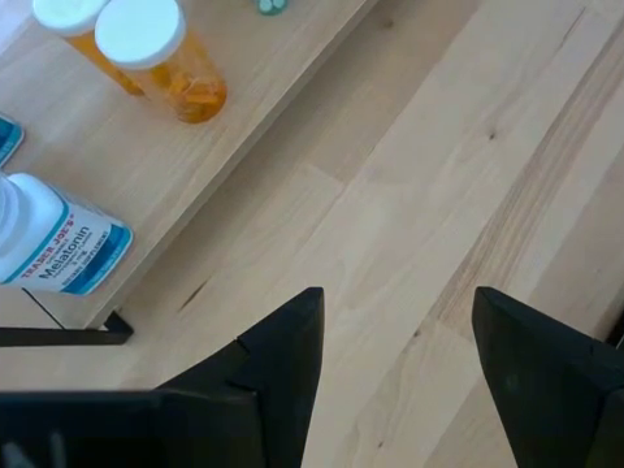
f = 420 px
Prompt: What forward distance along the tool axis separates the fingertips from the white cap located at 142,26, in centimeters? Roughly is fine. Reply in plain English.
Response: In the gripper's forward direction, the gap from the tips to the white cap located at 142,26 measures 13 cm.

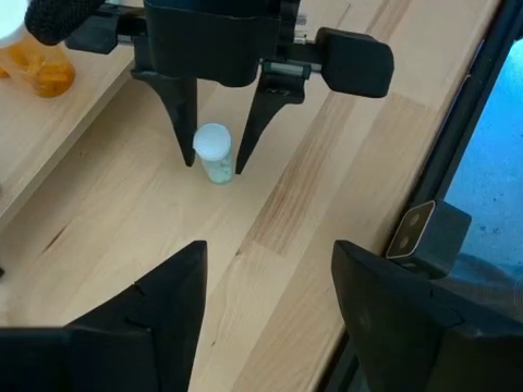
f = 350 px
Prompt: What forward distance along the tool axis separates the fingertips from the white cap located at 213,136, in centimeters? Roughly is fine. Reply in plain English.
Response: In the gripper's forward direction, the gap from the tips to the white cap located at 213,136 measures 15 cm.

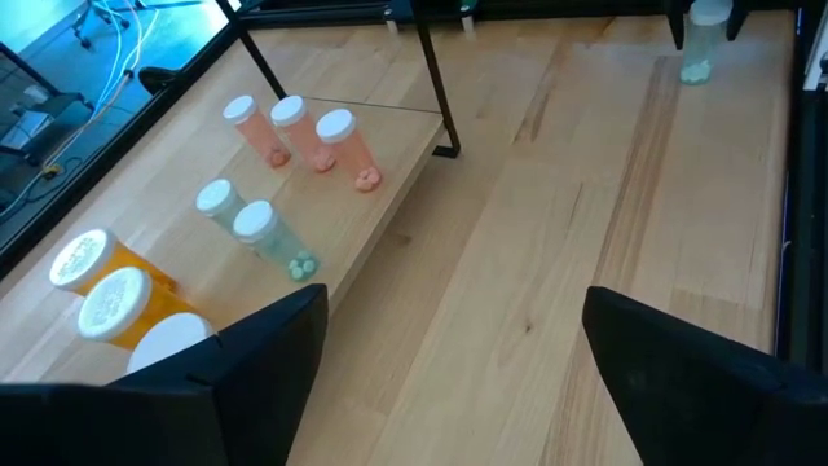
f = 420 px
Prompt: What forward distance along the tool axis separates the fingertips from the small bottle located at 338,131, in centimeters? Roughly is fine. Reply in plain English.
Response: In the gripper's forward direction, the gap from the tips to the small bottle located at 338,131 measures 19 cm.

